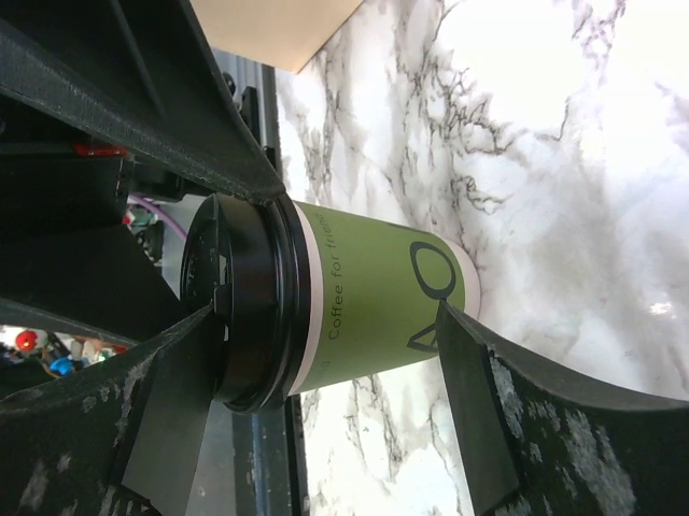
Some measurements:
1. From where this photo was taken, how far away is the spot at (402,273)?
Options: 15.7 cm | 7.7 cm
15.7 cm
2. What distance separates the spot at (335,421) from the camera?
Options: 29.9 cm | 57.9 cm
29.9 cm
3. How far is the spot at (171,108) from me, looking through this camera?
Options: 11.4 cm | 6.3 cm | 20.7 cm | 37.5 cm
11.4 cm
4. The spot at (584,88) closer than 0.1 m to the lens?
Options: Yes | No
No
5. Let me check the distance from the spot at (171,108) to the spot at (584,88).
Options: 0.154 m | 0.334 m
0.154 m
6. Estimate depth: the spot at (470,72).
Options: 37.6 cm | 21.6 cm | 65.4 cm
21.6 cm
